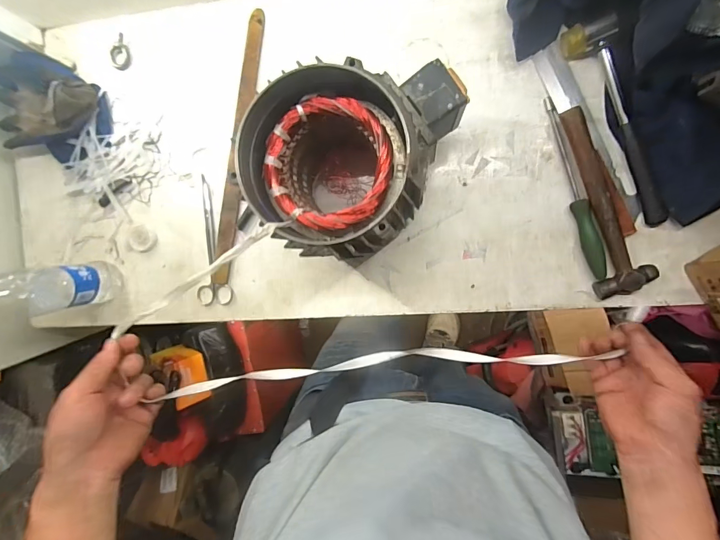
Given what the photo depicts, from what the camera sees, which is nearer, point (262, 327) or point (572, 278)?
point (572, 278)

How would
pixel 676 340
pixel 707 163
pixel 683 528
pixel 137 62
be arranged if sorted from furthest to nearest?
pixel 676 340
pixel 137 62
pixel 707 163
pixel 683 528

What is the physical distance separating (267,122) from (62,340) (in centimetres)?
60.7

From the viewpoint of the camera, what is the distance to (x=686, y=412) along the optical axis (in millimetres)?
345

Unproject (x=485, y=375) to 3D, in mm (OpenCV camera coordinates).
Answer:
(345, 289, 1081)

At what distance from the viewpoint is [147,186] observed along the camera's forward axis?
1.974ft

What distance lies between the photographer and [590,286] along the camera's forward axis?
52.2 cm

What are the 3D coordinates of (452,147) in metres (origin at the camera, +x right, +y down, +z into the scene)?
(0.128, -0.170, 0.545)

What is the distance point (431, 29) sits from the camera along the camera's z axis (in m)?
0.539

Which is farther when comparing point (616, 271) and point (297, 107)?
point (616, 271)

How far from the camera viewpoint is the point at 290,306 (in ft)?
1.915

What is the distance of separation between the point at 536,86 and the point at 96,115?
636 millimetres

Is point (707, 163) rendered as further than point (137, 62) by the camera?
No

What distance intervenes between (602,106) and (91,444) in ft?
2.239

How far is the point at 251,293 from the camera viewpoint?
59.3 cm

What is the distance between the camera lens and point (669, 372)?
14.24 inches

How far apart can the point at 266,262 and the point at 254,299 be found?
0.060m

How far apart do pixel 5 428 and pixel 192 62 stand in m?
0.650

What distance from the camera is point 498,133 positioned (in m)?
0.534

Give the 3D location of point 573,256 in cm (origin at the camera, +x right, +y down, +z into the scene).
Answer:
(28.6, -1.9, 52.7)

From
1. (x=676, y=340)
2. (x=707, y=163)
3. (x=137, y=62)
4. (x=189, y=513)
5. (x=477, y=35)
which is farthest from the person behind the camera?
(x=189, y=513)

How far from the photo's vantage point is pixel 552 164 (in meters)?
0.527

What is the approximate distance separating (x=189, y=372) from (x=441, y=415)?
639mm
